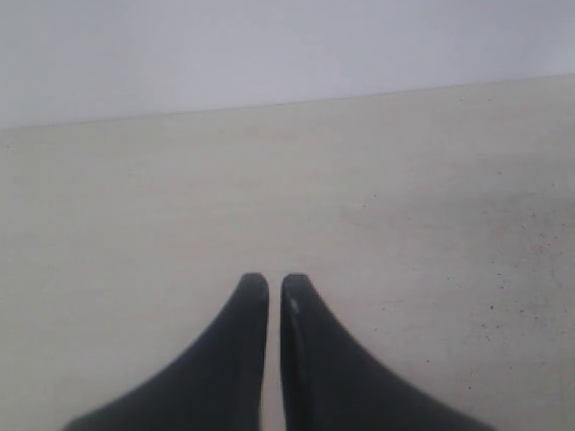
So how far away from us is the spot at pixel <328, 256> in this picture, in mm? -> 401 millimeters
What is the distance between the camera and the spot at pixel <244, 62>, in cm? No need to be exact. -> 62 centimeters
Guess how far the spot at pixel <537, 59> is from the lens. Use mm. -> 621 millimeters
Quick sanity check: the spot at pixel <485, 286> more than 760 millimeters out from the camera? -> no
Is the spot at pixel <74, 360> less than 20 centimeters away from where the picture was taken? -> no
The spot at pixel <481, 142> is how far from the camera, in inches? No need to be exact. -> 21 inches
